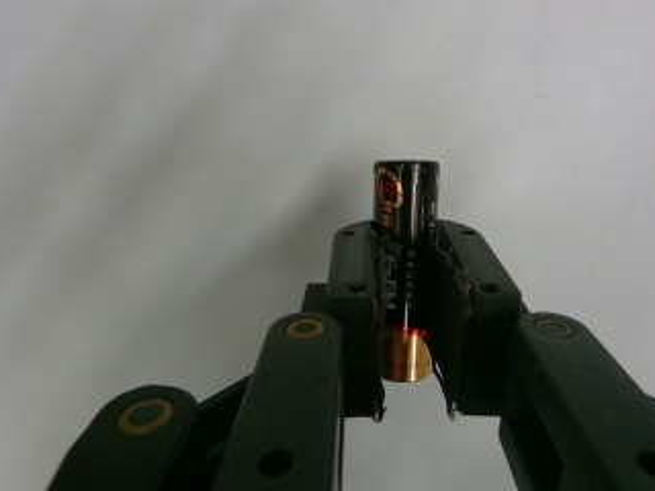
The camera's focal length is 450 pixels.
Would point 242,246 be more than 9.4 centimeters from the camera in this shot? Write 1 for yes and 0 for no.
1
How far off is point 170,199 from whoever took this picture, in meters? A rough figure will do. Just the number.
0.14
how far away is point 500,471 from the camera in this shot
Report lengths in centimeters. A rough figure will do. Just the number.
15
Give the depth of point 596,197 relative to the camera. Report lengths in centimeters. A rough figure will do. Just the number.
13
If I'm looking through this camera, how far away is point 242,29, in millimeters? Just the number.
130
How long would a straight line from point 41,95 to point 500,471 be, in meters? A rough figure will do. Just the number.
0.19
